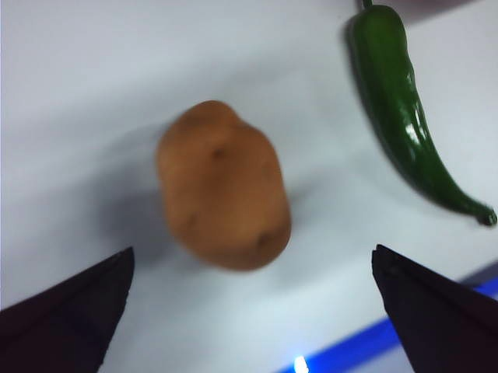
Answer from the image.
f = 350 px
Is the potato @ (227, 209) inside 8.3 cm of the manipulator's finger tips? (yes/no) Yes
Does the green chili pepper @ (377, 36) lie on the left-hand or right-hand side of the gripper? Right!
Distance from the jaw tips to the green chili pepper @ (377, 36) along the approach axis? About 13 cm.
